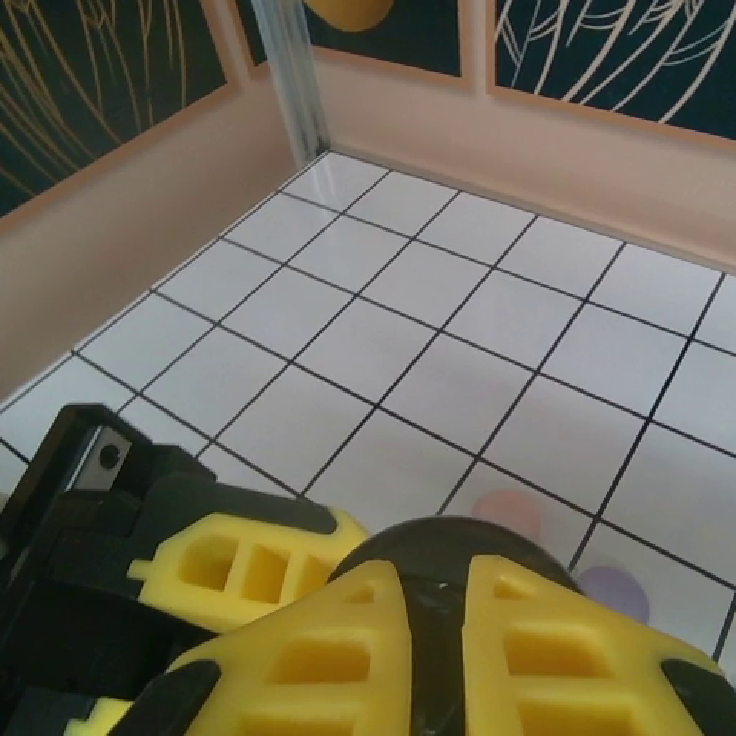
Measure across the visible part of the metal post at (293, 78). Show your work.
Physical size: about 5.4 cm
Endpoints: (274, 84), (315, 73)
Apparent size = sqrt((315 - 274)^2 + (84 - 73)^2) = 42 px
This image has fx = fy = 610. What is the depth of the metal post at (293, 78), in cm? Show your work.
Distance = focal length * physical size / apparent size = 610 * 5.4 / 42 = 78.4 cm
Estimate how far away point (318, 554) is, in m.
0.119
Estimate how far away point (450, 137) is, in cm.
70.8
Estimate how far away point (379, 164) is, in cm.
76.5
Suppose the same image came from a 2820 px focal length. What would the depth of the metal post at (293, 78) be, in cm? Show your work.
Distance = focal length * physical size / apparent size = 2820 * 5.4 / 42 = 362.6 cm
